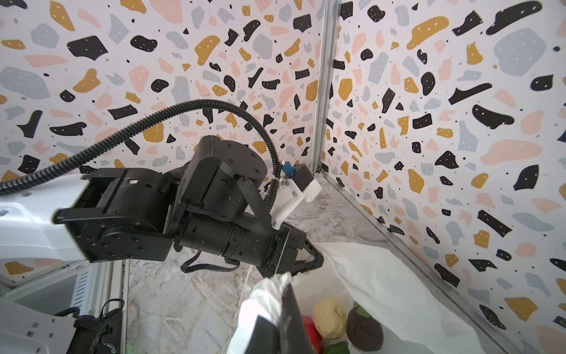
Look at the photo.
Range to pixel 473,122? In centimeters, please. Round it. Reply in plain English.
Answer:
In this image, the depth of pixel 473,122 is roughly 38 centimeters.
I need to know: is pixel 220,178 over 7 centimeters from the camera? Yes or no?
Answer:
yes
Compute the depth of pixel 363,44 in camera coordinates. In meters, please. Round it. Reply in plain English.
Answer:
The estimated depth of pixel 363,44 from the camera is 0.52 meters.
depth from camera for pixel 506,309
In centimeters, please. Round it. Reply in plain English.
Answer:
From where the picture was taken, pixel 506,309 is about 42 centimeters away.
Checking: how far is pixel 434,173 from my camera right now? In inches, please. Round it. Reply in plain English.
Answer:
Looking through the camera, pixel 434,173 is about 18 inches away.
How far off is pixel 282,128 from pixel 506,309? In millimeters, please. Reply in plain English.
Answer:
From pixel 506,309 to pixel 282,128 it is 699 millimeters.
